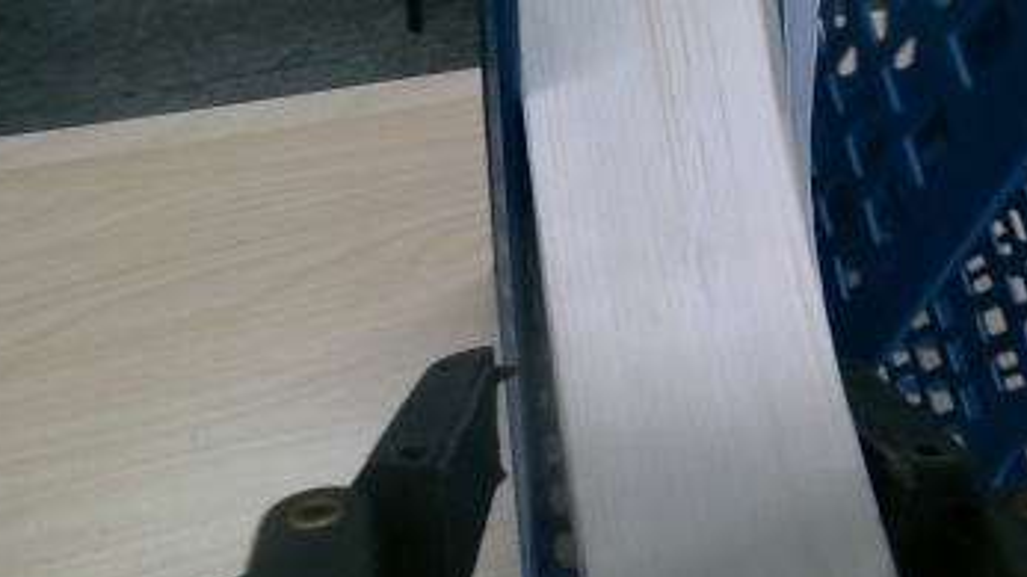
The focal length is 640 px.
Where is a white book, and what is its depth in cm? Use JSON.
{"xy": [694, 368], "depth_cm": 8.0}
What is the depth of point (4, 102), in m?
1.081
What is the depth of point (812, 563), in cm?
7.4
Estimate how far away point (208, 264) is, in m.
0.320
